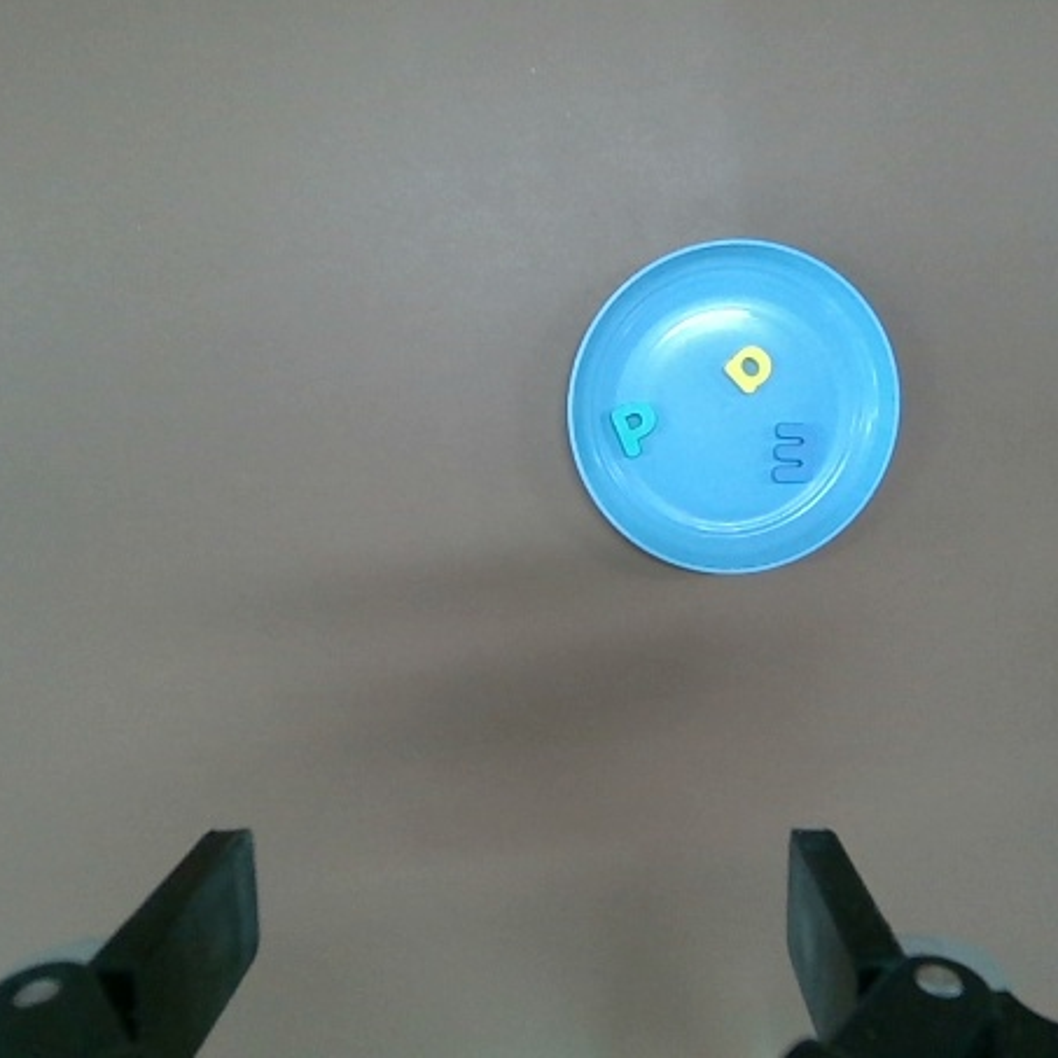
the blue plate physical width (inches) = 7.7
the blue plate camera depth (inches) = 21.7
